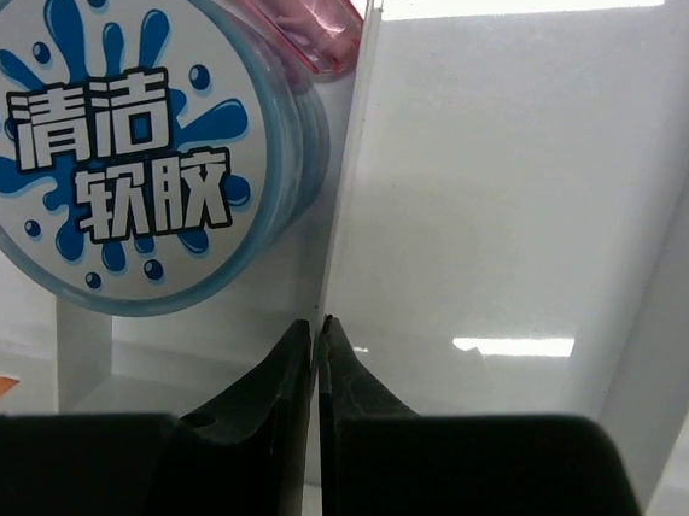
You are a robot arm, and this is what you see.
Query: Estimate the camera's range to the spot at (531, 302).
A. 0.341 m B. 1.562 m C. 0.729 m D. 0.159 m
Result: D
Query: Give me the depth of the spot at (573, 315).
A. 0.159 m B. 0.083 m
Result: A
Query: Tell me the distance between the camera and the spot at (508, 188).
A. 0.150 m B. 0.053 m C. 0.089 m
Result: A
Query: Measure the straight-line distance from the spot at (508, 188) to the spot at (222, 316).
A. 0.107 m B. 0.052 m
Result: A
Query: Camera-to-spot at (222, 316) range?
A. 0.053 m B. 0.096 m C. 0.173 m D. 0.030 m
Result: C
Query: Would the spot at (355, 263) be more than 0.075 m from the camera in this shot?
A. Yes B. No
Result: A
Query: Depth reading at the spot at (366, 279)?
A. 0.086 m B. 0.163 m C. 0.024 m D. 0.045 m
Result: B
